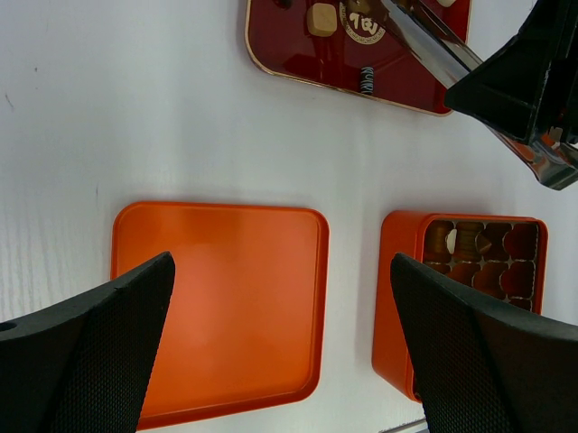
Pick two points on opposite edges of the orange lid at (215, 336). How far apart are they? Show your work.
Actual size ≈ 18.6 cm
Edges: (212, 415), (222, 205)
Apparent size = sqrt((222 - 212)^2 + (415 - 205)^2) = 210 px
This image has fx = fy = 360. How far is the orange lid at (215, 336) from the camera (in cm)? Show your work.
Depth = focal length * actual size / apparent size = 360 * 18.6 / 210 = 31.9 cm
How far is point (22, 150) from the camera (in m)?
0.247
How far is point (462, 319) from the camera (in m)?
0.090
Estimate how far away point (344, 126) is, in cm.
34.7
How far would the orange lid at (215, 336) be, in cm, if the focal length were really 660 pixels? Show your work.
Depth = focal length * actual size / apparent size = 660 * 18.6 / 210 = 58.5 cm
